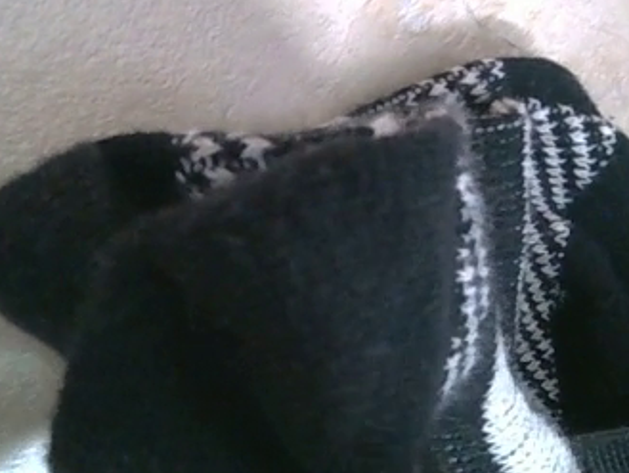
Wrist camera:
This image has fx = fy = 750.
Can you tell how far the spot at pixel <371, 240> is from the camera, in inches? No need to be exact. 3 in or so.
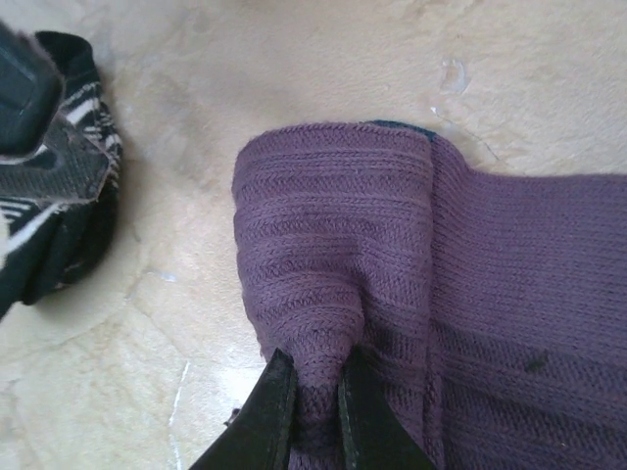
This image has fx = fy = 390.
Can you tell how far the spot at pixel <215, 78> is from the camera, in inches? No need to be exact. 7 in or so.
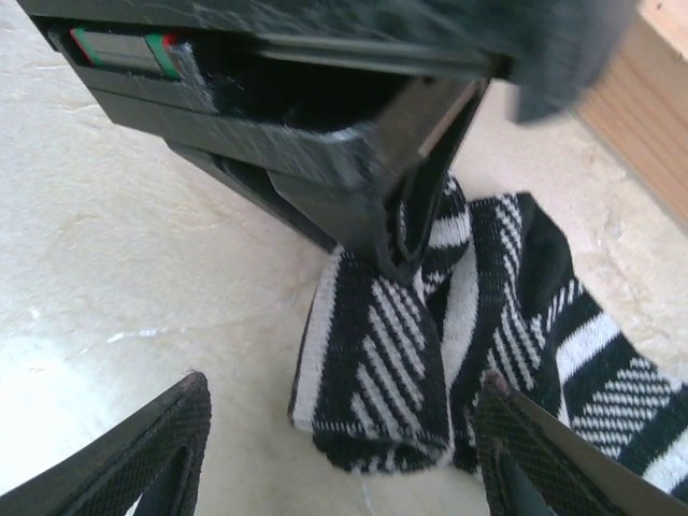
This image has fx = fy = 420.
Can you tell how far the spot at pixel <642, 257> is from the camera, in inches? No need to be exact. 8 in or so.
